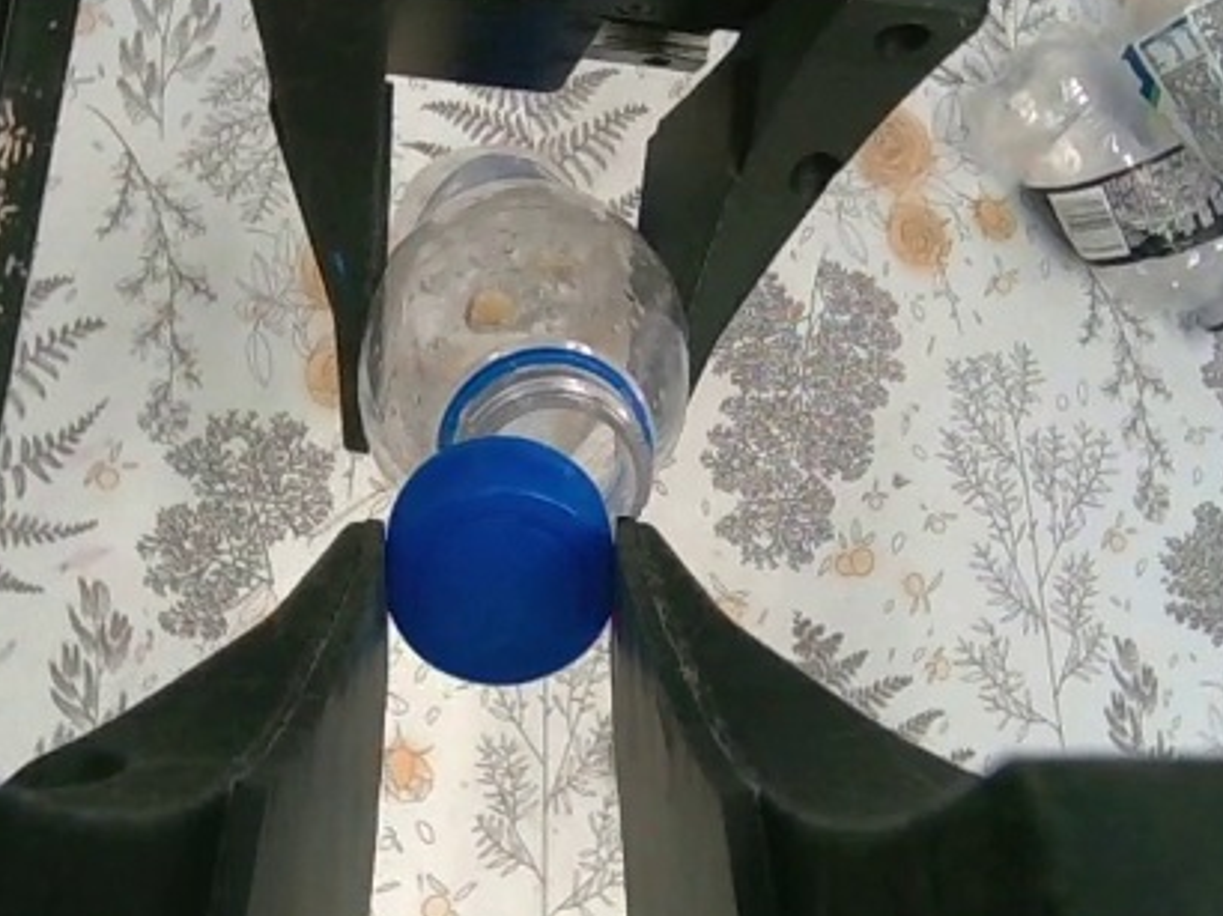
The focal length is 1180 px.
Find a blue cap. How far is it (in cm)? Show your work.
Location: (499, 550)
Endpoints: (499, 437), (499, 681)
Size in the image = 681 - 437 = 244 px
Physical size ≈ 3.1 cm
Distance = focal length × physical size / size in the image = 1180 × 3.1 / 244 = 15.0 cm
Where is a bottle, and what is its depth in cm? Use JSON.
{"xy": [526, 341], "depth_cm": 17.7}
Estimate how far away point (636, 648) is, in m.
0.109
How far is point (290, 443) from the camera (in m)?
0.424
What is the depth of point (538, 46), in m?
0.221
